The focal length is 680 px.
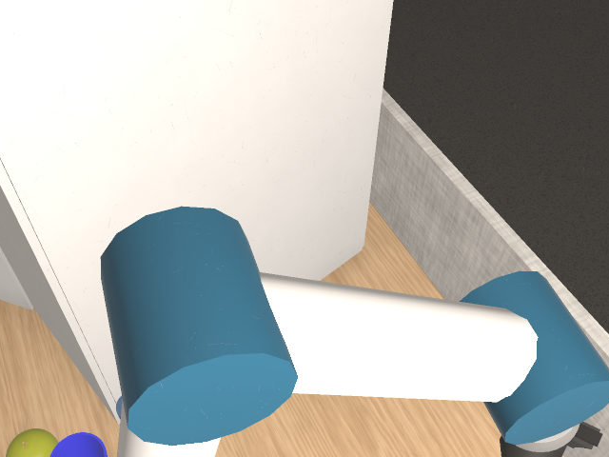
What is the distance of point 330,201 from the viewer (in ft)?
2.94

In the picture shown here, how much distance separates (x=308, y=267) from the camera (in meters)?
0.97

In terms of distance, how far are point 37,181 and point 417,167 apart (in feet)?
2.02

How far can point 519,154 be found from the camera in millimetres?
2394

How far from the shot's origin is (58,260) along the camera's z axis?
0.61 m

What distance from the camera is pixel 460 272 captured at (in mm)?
1016

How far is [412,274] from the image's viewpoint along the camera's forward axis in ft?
3.38

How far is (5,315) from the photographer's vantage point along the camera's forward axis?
3.206ft

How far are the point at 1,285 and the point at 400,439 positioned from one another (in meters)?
0.59

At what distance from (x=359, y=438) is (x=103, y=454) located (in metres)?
0.32

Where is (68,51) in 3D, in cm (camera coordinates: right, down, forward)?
(-17.3, -13.0, 49.1)

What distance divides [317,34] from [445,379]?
37.7 centimetres

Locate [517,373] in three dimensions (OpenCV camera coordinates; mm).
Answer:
(148, 101, 481)

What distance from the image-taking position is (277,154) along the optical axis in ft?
2.46

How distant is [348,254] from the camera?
1.04m

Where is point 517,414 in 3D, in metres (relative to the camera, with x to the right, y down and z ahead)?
(0.149, 0.131, 0.485)
